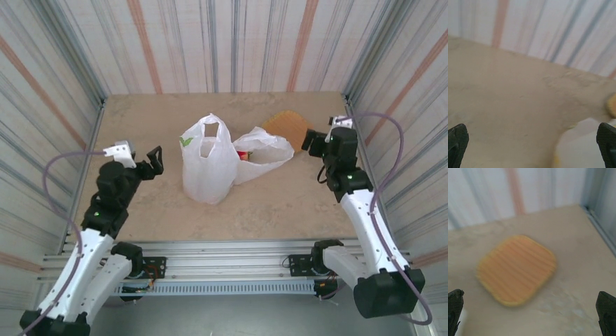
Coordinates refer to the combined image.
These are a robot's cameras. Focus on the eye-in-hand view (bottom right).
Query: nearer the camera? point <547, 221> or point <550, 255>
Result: point <550, 255>
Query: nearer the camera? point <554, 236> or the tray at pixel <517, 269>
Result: tray at pixel <517, 269>
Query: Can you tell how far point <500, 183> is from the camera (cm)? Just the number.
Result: 45.9
